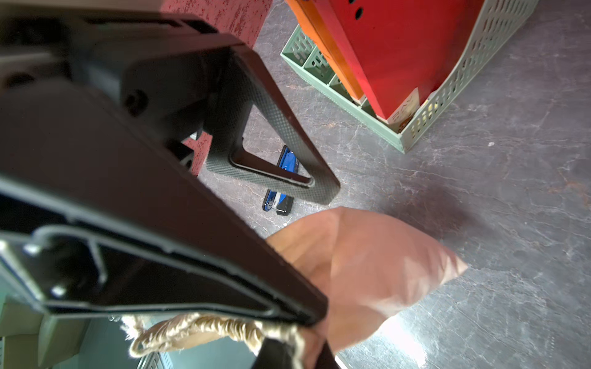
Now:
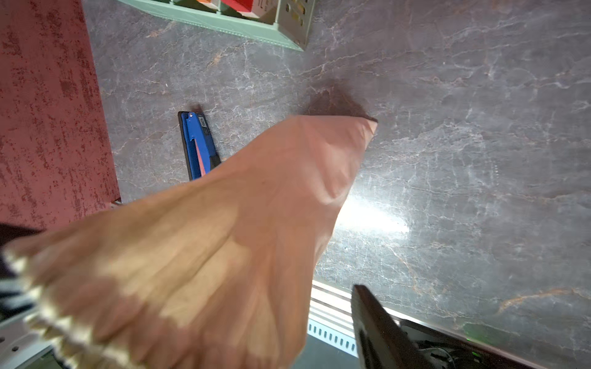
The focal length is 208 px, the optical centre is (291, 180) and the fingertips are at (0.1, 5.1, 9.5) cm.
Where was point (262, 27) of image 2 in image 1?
[389, 131]
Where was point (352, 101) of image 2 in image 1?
[430, 209]
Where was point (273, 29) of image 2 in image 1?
[397, 136]
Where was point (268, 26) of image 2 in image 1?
[393, 133]
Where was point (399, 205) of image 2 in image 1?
[440, 319]
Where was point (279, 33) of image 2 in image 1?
[399, 140]
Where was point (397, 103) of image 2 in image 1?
[471, 232]
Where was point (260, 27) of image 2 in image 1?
[386, 130]
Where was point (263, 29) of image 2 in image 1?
[387, 132]
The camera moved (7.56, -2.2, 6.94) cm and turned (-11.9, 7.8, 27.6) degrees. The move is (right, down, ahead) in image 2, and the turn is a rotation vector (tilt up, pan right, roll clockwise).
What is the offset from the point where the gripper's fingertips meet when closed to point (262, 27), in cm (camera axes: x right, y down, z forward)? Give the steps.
In image 1: (389, 131)
Lens distortion: small
Corrected for the turn = (389, 131) rotated by (11.9, -7.8, -27.6) degrees = (319, 51)
Parallax in x = 319 - 262 = 57 px
Pixels from centre = 319 - 291 = 28 px
Depth = (focal length * move right - pixels from centre * move ahead) / parallax = (208 * 7.56 - 28 * 6.94) / 57 = (1572.48 - 194.32) / 57 = 1378.16 / 57 = 24.2 cm
Right of the camera ~ -3.4 cm
Down from the camera ~ -16.7 cm
From the fingertips = (right, down, depth) - fingertips = (-3.4, -16.7, 24.2) - (0.1, 5.1, 9.5) = (-3.5, -21.8, 14.7) cm
Is that point where the fingertips would close? no
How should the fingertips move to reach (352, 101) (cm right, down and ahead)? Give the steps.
In image 1: (430, 209)
Lens distortion: small
Corrected for the turn = (430, 209) rotated by (11.9, -7.8, -27.6) degrees = (384, 109)
Parallax in x = 384 - 352 = 32 px
Pixels from centre = 384 - 291 = 93 px
Depth = (focal length * move right - pixels from centre * move ahead) / parallax = (208 * 7.56 - 93 * 6.94) / 32 = (1572.48 - 645.42) / 32 = 927.06 / 32 = 29.0 cm
Right of the camera ~ 8.4 cm
Down from the camera ~ -10.3 cm
From the fingertips = (right, down, depth) - fingertips = (8.4, -10.3, 29.0) - (0.1, 5.1, 9.5) = (8.3, -15.4, 19.5) cm
Is that point where the fingertips would close? no
